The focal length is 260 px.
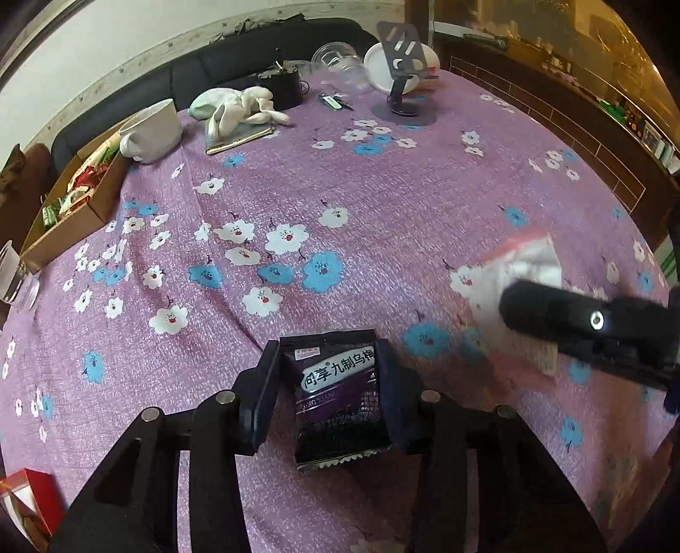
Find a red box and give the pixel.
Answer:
[25, 502]

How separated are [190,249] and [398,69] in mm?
283

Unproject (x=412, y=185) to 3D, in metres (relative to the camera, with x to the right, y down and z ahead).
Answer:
(0.067, -0.074, 0.189)

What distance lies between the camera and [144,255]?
17.0 centimetres

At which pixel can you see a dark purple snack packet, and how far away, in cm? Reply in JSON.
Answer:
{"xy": [340, 391], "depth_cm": 10.3}

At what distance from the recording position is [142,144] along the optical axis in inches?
9.09

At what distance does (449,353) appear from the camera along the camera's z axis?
12.1 centimetres

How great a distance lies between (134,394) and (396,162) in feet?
0.86

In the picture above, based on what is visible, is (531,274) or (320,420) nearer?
(531,274)

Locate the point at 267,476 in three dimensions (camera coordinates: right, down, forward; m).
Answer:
(-0.028, 0.091, 0.095)

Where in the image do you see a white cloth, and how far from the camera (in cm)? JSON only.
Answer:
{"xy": [237, 110], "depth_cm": 23.6}

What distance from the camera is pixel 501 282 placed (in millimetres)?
85

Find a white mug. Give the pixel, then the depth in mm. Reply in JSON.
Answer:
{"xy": [153, 127], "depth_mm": 228}

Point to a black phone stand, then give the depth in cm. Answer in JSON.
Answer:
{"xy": [401, 72], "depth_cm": 21.9}

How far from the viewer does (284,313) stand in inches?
5.45

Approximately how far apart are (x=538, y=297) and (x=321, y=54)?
403mm

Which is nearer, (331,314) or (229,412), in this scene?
(229,412)

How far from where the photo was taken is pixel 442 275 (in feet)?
0.48

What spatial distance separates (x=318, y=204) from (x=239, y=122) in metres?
0.17

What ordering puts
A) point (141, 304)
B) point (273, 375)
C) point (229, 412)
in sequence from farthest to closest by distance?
point (141, 304) > point (273, 375) > point (229, 412)

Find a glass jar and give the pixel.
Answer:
[13,277]

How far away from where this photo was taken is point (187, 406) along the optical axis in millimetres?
114

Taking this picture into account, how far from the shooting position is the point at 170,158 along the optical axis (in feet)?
0.85
